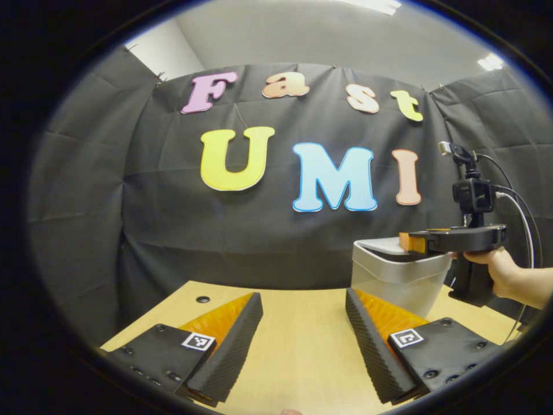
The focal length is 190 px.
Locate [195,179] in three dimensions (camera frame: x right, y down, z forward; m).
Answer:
(-0.378, -0.147, 0.791)

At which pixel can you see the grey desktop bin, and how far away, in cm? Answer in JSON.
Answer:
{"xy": [398, 283], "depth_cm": 26.8}

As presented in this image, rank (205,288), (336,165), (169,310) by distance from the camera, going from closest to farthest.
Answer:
(169,310)
(205,288)
(336,165)

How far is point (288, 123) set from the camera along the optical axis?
2.723ft

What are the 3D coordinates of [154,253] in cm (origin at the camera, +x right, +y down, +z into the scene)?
(-64.6, 26.5, 78.1)

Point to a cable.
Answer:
(524, 213)

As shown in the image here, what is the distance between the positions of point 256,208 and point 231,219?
12.2 centimetres

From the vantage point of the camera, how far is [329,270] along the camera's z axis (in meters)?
0.748

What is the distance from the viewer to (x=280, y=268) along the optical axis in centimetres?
75.8

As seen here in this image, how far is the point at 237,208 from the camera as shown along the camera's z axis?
777mm

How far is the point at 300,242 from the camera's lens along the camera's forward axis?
76.0 centimetres

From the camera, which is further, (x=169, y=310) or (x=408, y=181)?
(x=408, y=181)

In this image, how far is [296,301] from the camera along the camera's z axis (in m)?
0.624

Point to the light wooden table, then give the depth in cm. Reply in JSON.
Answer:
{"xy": [296, 346], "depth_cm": 36.3}

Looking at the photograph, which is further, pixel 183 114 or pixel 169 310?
pixel 183 114

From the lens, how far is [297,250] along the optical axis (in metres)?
0.758

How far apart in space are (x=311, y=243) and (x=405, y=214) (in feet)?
1.718

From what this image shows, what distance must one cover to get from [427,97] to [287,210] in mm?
1534

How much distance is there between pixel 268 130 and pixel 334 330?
94.5 centimetres

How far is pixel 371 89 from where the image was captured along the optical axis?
2.799ft
